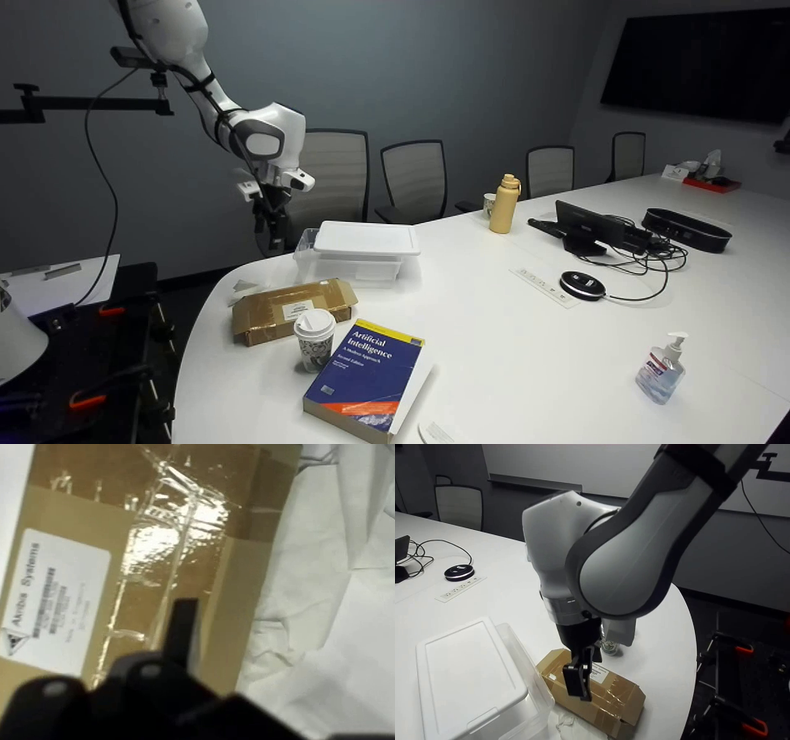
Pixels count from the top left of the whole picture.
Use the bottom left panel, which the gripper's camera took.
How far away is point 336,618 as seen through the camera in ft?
1.216

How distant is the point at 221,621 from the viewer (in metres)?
0.312

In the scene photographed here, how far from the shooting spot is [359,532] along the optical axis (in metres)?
0.356

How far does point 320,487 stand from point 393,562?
75 millimetres

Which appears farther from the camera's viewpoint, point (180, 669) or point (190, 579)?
point (190, 579)

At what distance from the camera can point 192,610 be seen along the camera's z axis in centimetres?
14.7

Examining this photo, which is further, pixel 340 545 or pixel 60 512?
pixel 340 545

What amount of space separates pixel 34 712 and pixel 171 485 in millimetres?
204

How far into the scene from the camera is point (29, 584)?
30.9cm

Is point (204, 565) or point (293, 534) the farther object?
point (293, 534)

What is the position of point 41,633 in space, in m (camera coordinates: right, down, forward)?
(-0.088, 0.023, 0.314)

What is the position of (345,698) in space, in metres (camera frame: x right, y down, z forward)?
(0.107, 0.076, 0.383)

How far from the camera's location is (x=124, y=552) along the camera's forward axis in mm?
301

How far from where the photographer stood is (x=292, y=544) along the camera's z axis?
350mm

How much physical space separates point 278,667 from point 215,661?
2.58 inches

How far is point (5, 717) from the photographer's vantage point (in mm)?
105

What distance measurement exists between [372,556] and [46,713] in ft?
0.985
